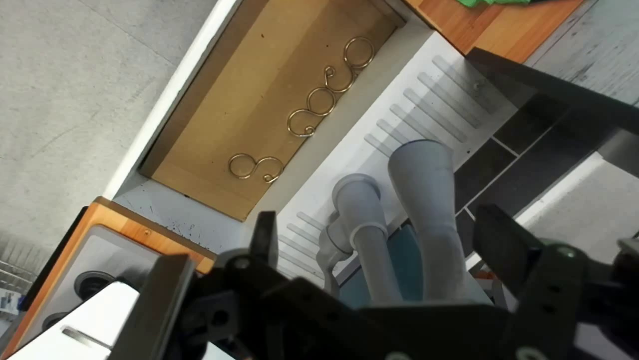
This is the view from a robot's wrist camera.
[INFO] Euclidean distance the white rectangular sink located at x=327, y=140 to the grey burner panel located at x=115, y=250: 0.249 m
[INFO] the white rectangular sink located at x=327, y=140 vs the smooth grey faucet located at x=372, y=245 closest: The smooth grey faucet
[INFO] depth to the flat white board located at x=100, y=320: 0.384 m
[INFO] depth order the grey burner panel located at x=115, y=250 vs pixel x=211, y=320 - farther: The grey burner panel located at x=115, y=250
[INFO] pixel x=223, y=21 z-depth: 0.307 m
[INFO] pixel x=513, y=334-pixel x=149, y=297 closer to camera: Pixel x=513, y=334
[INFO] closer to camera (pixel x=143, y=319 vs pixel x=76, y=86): Pixel x=143, y=319
